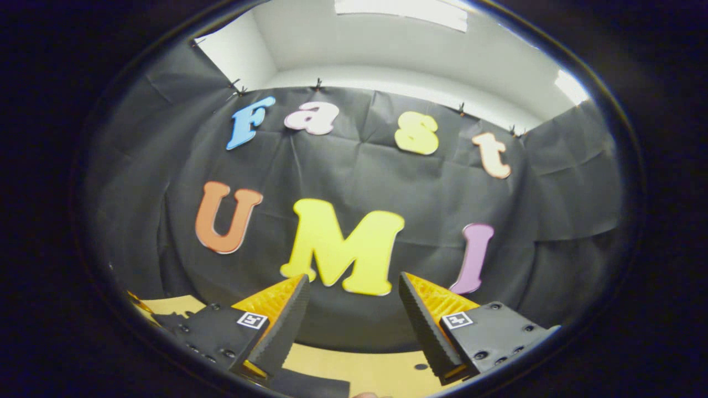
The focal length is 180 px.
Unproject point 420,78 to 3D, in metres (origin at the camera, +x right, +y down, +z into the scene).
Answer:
(0.528, -1.151, 1.016)

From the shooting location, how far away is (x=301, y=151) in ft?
2.170

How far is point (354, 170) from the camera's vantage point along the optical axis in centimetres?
64.6

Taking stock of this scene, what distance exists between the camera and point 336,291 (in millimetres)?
537

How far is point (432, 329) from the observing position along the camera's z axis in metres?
0.061

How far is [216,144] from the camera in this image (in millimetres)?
640

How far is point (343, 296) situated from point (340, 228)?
0.278 meters

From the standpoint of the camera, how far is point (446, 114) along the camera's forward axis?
0.742 m

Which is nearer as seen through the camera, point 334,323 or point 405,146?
point 334,323

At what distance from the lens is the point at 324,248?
0.569 m

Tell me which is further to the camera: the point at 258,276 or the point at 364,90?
the point at 364,90

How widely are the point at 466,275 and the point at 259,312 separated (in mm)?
707

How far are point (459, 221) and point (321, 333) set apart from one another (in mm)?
742

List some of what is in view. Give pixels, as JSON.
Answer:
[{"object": "jeans", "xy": [309, 387]}]

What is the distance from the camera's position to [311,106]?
74.0 centimetres

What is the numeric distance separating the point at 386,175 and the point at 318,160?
264mm

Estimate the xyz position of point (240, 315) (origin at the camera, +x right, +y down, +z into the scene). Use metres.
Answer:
(-0.060, 0.067, 0.059)
